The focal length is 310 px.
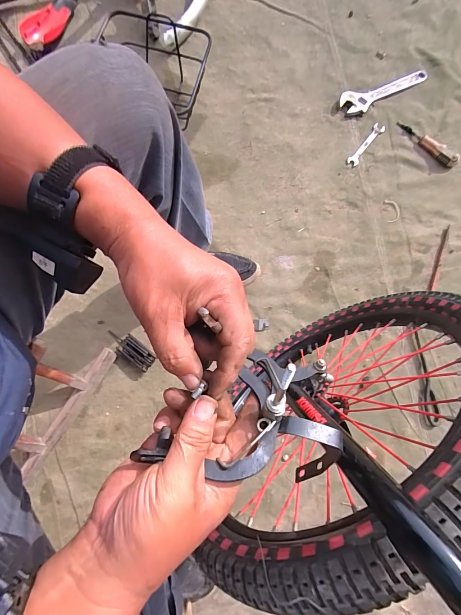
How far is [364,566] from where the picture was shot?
23.2 cm

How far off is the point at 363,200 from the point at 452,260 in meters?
0.259

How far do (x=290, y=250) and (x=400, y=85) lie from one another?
539mm

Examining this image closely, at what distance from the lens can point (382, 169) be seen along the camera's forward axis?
2.648ft

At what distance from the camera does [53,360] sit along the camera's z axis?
69.5 cm

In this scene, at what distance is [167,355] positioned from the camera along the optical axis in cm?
20.9

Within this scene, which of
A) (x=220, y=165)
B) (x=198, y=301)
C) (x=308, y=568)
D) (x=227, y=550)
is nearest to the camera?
(x=198, y=301)

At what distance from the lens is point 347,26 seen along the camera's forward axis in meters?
0.842

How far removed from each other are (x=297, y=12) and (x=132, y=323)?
36.90 inches

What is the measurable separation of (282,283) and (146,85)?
52.3 cm

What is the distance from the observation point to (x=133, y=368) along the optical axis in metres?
0.703

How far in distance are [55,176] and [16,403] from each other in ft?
0.665

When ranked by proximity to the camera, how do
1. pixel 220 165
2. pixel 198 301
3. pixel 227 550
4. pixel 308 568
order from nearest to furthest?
pixel 198 301, pixel 308 568, pixel 227 550, pixel 220 165

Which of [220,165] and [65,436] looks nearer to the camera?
[65,436]

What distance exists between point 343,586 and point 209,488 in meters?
0.136

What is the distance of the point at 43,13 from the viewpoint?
0.852m

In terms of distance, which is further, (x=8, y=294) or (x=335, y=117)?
(x=335, y=117)

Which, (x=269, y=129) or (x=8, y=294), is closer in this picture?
(x=8, y=294)

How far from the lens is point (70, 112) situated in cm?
26.9

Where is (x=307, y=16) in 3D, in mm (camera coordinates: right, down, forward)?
(205, -775, 839)

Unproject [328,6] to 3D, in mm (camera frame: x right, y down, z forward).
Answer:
(263, -806, 843)

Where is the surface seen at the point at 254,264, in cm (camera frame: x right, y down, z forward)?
(5.4, -9.5, 69.9)

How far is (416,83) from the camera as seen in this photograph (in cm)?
83.3
